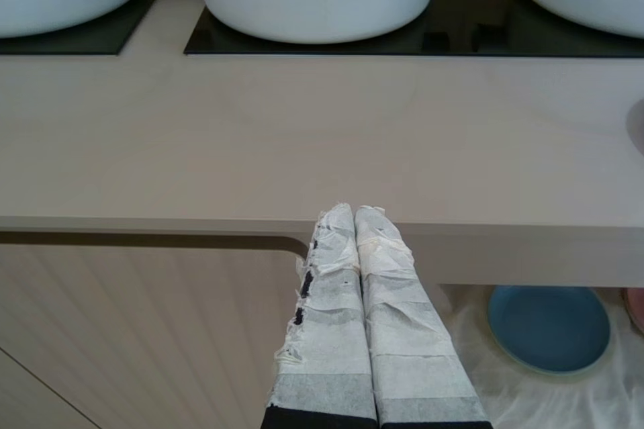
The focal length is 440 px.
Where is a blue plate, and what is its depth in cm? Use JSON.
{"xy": [550, 327], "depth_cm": 72.2}
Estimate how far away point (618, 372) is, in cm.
68.0
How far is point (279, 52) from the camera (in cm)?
50.8
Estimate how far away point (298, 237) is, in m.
0.355
